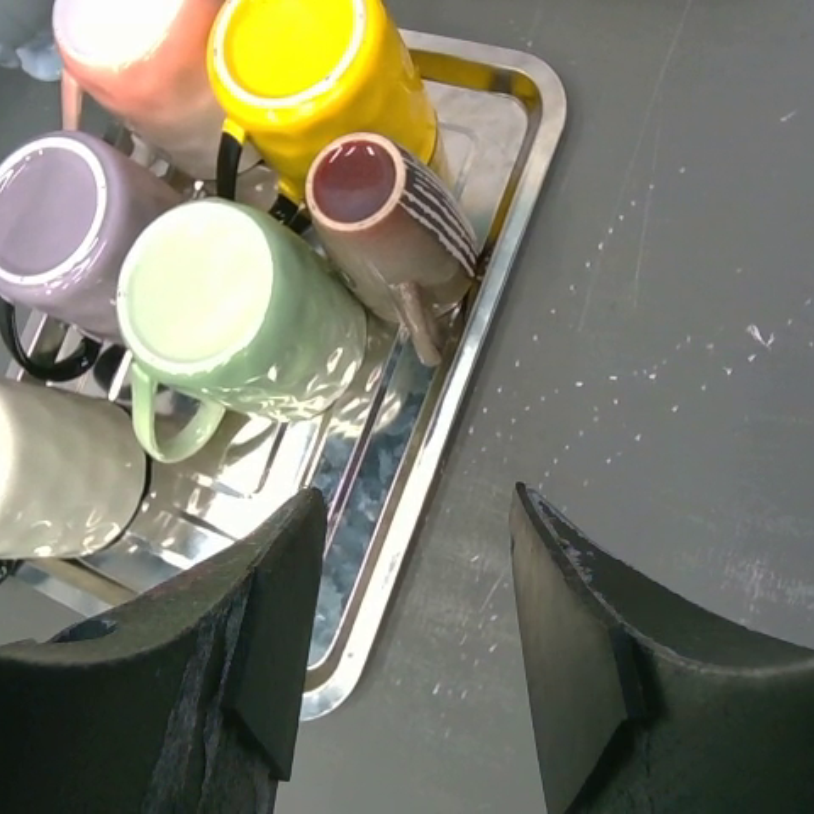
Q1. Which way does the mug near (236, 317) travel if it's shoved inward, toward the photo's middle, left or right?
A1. right

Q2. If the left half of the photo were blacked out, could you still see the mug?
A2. no

